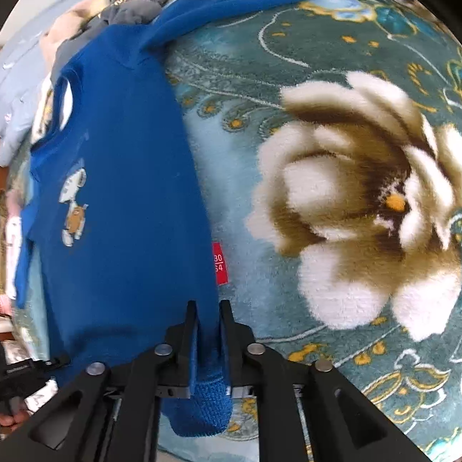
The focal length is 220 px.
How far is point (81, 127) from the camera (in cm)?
23.7
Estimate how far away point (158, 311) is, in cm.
16.0
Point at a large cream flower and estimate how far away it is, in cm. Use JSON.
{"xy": [360, 202], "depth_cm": 9.1}
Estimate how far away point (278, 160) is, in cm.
11.6
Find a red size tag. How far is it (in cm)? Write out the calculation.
Pixel: (219, 264)
Opposite edges: (217, 242), (223, 284)
Span in the image = √((223 - 217)² + (284 - 242)²) = 42 px
Real span ≈ 2.7 cm
Distance from the camera = focal length · real span / span in the image = 220 · 2.7 / 42 = 14.1 cm
